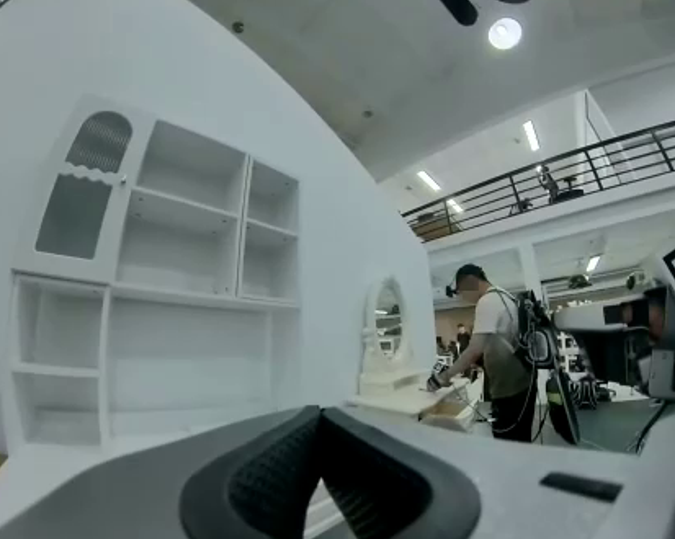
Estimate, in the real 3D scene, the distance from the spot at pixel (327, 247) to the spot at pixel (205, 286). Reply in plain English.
The segment joining the spot at pixel (327, 247) and the spot at pixel (205, 286) has a length of 0.8 meters.
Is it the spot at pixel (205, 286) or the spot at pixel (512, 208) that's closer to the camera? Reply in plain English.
The nearer to the camera, of the spot at pixel (205, 286) and the spot at pixel (512, 208), is the spot at pixel (205, 286).
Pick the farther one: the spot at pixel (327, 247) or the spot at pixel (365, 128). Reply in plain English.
Comparing the spot at pixel (365, 128) and the spot at pixel (327, 247), the more distant object is the spot at pixel (365, 128).
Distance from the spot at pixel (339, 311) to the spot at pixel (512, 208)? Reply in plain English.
The distance of the spot at pixel (512, 208) from the spot at pixel (339, 311) is about 4.0 meters.
